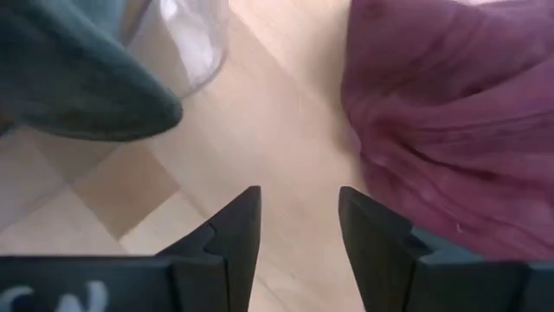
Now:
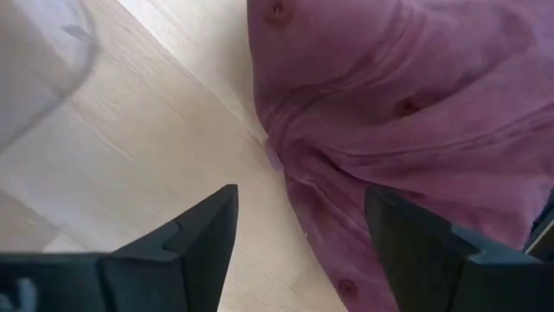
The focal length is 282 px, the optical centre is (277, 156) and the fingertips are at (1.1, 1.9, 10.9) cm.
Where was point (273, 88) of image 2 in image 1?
[359, 77]
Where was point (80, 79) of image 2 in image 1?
[214, 75]
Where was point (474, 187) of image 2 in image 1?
[547, 167]
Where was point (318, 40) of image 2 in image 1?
[402, 29]
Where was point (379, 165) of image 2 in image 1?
[449, 144]
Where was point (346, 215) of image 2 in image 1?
[420, 187]
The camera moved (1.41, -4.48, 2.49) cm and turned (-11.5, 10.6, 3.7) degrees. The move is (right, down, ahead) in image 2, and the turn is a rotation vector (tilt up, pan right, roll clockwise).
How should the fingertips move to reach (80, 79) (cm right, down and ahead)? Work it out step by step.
In image 1: (214, 75)
Lens distortion: small
Corrected for the turn = (214, 75) rotated by (11.5, -10.6, -3.7) degrees = (140, 8)
Parallax in y = 8 - 79 = -71 px
Pixels from centre = 8 - 156 = -148 px
Depth = (focal length · move down - pixels from centre · move ahead) / parallax = (282 · (-4.48) - (-148) · 2.49) / (-71) = (-1263.36 - (-368.52)) / (-71) = -894.84 / (-71) = 12.6 cm
Right of the camera = (x - centre x) · depth / focal length = (80 - 277) · 12.6 / 282 = -8.8 cm
Down from the camera = (y - centre y) · depth / focal length = (79 - 156) · 12.6 / 282 = -3.4 cm
From the fingertips = (right, down, depth) - fingertips = (-8.8, -3.4, 12.6) - (1.1, 1.9, 10.9) = (-9.9, -5.3, 1.7) cm
Would closing now pinch that exact spot? no
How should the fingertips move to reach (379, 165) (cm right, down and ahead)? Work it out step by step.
In image 1: (449, 144)
Lens distortion: small
Corrected for the turn = (449, 144) rotated by (11.5, -10.6, -3.7) degrees = (385, 81)
Parallax in y = 81 - 165 = -84 px
Pixels from centre = 81 - 156 = -75 px
Depth = (focal length · move down - pixels from centre · move ahead) / parallax = (282 · (-4.48) - (-75) · 2.49) / (-84) = (-1263.36 - (-186.75)) / (-84) = -1076.61 / (-84) = 12.8 cm
Right of the camera = (x - centre x) · depth / focal length = (379 - 277) · 12.8 / 282 = 4.6 cm
Down from the camera = (y - centre y) · depth / focal length = (165 - 156) · 12.8 / 282 = 0.4 cm
From the fingertips = (right, down, depth) - fingertips = (4.6, 0.4, 12.8) - (1.1, 1.9, 10.9) = (3.5, -1.5, 1.9) cm
Would closing now pinch that exact spot? no
